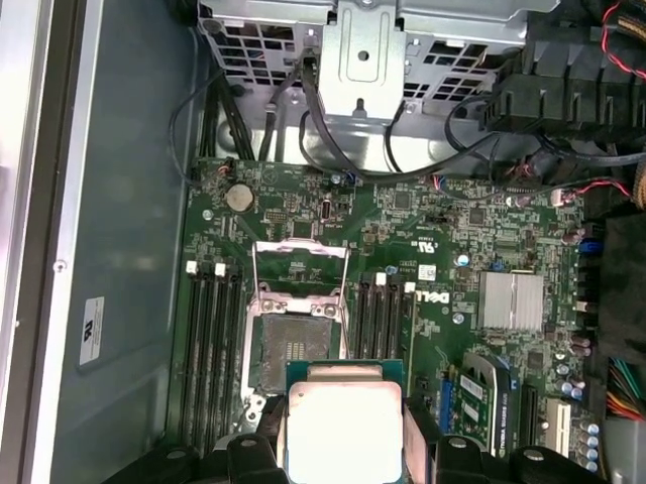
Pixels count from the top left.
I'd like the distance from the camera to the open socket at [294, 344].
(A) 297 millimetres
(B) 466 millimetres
A
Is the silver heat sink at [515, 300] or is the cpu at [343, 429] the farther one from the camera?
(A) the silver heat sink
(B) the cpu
A
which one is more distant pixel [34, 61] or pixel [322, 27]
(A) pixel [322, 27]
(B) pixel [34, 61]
B
